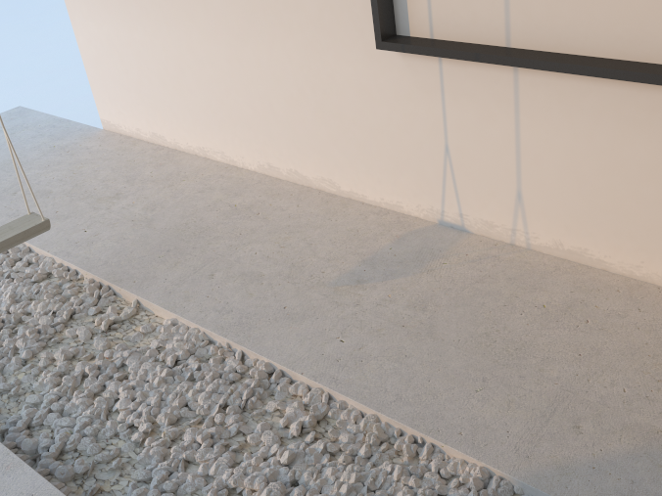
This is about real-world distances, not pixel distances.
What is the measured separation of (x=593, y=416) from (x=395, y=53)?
165 cm

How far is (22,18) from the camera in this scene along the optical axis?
12239 millimetres

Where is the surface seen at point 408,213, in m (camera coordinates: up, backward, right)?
(0.15, -3.77, 0.34)

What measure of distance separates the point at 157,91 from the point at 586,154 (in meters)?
2.58

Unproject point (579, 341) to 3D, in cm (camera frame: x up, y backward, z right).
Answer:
(-31, -280, 81)

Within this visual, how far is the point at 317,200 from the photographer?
13.3ft

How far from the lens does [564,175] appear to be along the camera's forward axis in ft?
10.2

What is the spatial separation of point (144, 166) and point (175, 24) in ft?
2.58

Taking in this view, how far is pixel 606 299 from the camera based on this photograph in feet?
9.81

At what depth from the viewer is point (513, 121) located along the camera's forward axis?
3168mm

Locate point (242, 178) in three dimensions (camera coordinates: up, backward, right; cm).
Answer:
(35, -440, -44)

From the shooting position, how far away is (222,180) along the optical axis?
4411mm

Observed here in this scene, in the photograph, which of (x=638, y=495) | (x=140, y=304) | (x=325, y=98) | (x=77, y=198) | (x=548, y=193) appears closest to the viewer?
(x=638, y=495)

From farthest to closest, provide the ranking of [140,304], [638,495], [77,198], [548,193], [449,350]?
[77,198]
[140,304]
[548,193]
[449,350]
[638,495]

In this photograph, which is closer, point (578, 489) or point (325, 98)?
point (578, 489)

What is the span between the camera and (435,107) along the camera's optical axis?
11.2 ft

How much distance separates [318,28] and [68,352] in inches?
65.4

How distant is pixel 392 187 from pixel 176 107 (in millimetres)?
1504

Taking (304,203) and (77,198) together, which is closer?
(304,203)

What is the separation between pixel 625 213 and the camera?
3.00 metres

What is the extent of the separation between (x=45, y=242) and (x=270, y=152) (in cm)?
115

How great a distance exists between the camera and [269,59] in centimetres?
398

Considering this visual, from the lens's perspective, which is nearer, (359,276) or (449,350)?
(449,350)
